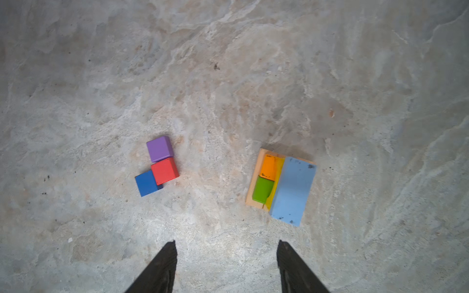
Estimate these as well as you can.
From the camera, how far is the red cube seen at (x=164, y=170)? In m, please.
0.239 metres
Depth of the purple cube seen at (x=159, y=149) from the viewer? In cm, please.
23.9 centimetres
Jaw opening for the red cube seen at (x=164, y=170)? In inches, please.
1.4 inches
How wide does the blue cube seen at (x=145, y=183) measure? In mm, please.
28 millimetres
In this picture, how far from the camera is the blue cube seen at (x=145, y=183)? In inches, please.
9.5 inches
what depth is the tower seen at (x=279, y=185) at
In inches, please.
6.6 inches
